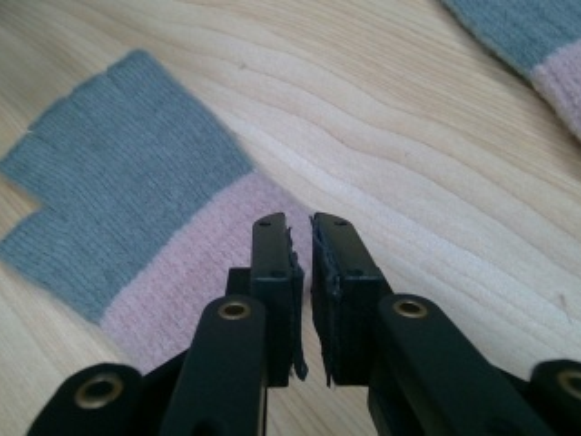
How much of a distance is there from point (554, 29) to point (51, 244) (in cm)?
23.3

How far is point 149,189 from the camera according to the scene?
0.546ft

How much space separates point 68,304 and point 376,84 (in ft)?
0.541

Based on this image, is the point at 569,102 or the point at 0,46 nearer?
the point at 569,102

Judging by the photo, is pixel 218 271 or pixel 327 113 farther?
pixel 327 113

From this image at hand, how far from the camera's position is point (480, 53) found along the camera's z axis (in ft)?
0.612

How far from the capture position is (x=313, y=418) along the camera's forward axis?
134 millimetres

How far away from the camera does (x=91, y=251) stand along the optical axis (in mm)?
157

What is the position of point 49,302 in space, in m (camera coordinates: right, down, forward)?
(-0.100, 0.035, 0.157)

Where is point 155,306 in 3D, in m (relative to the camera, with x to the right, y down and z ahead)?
(-0.051, 0.033, 0.145)

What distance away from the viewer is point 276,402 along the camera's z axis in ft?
0.448

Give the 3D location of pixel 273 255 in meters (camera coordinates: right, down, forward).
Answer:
(-0.004, 0.008, 0.085)

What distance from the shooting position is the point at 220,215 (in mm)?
160

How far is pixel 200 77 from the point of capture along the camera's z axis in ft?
0.642

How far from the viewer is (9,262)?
0.161 metres

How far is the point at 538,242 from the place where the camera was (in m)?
0.151

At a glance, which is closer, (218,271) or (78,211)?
(218,271)

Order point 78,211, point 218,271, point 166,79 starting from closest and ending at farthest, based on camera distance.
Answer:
point 218,271, point 78,211, point 166,79

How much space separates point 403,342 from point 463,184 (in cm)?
11.7

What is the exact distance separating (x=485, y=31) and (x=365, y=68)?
54mm

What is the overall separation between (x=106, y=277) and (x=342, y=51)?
0.491 feet

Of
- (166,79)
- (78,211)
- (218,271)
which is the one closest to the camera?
(218,271)

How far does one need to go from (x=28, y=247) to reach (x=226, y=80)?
11.8 cm
